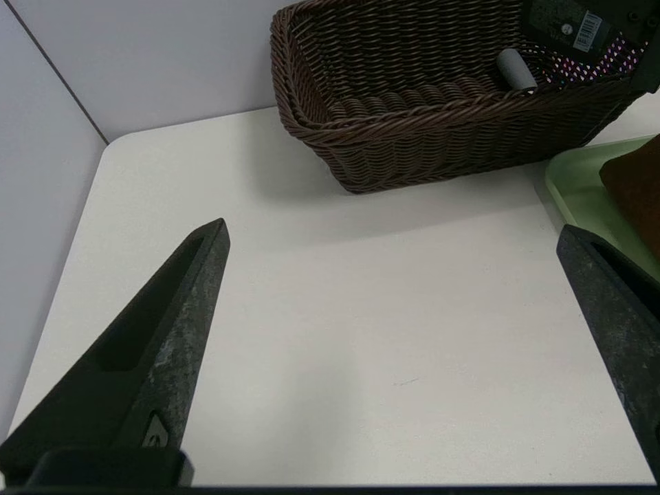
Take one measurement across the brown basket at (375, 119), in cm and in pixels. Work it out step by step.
Actual size ≈ 26.4 cm
Edge pixels: (276, 96), (637, 96)
Size in pixels = 637 - 276 = 361 px
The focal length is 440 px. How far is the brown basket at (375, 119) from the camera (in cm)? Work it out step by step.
Distance from the camera = focal length · actual size / size in pixels = 440 · 26.4 / 361 = 32.2 cm
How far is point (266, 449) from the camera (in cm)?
27.8
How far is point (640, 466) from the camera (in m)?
0.247
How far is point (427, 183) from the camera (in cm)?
39.6
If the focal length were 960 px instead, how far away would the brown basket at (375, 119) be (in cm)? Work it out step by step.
Distance from the camera = focal length · actual size / size in pixels = 960 · 26.4 / 361 = 70.2 cm
